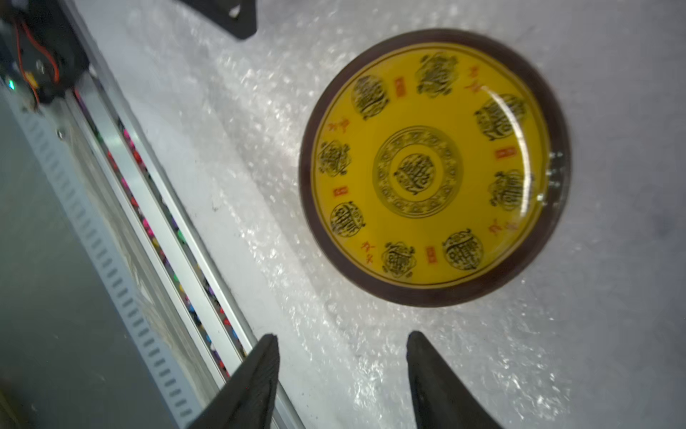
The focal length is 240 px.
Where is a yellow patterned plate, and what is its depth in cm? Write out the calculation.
Position in the image: (434, 157)
Edges: (300, 168), (570, 168)
Size in the image = 570 - 300 = 270 px
Real size ≈ 16.8 cm
Distance = focal length × real size / size in the image = 240 × 16.8 / 270 = 14.9 cm
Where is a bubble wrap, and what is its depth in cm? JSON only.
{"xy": [556, 350], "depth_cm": 15.4}
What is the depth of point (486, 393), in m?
0.17
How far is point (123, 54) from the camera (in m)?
0.22
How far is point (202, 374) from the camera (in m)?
0.24
